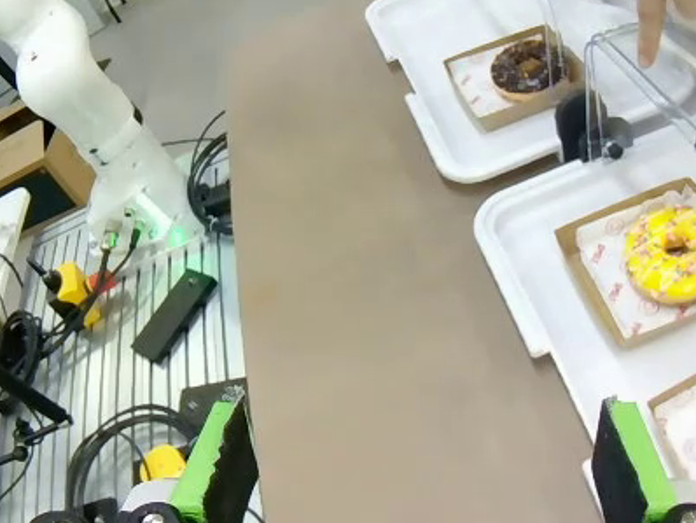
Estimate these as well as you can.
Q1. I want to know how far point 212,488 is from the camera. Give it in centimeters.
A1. 11.0

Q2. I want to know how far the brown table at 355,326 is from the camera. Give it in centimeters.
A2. 60.3

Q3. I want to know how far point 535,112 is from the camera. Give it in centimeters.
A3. 68.2

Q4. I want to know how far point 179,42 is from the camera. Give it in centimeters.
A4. 311.2

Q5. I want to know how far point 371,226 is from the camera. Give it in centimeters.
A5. 67.7

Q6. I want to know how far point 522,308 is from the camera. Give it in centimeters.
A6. 52.0

